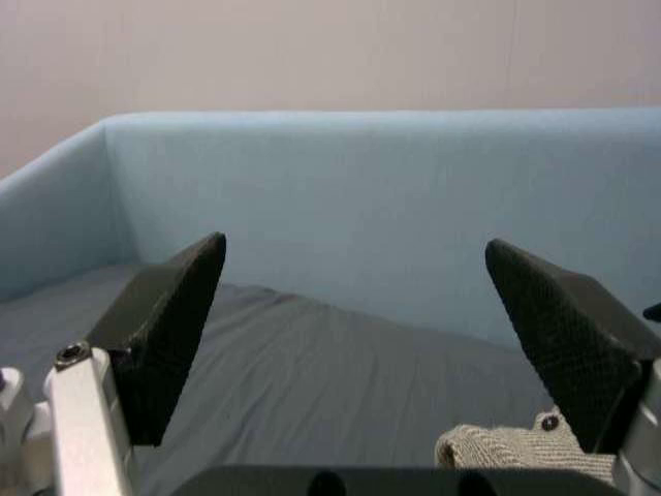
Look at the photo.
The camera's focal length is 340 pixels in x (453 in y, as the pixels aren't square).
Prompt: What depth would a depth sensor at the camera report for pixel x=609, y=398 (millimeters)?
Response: Roughly 78mm.

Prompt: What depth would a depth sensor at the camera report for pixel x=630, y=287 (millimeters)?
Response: Roughly 641mm.

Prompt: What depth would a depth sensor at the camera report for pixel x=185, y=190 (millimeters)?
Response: Roughly 1020mm.

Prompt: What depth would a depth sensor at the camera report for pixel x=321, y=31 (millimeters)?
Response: Roughly 918mm.

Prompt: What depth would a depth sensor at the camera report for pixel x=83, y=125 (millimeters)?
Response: Roughly 1314mm.

